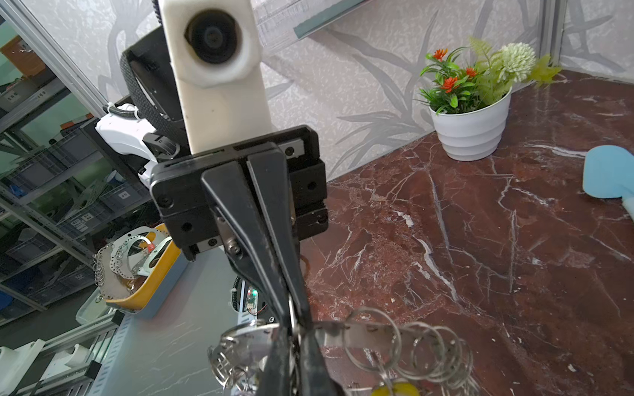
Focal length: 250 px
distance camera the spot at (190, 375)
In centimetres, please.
approx. 44.7 cm

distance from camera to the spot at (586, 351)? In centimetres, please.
approx. 30.4 cm

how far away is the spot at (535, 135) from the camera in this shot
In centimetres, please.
approx. 53.7 cm

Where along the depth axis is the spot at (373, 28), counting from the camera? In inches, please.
approx. 23.6 in

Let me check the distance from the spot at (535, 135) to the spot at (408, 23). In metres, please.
approx. 0.345 m

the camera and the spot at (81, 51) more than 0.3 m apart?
yes

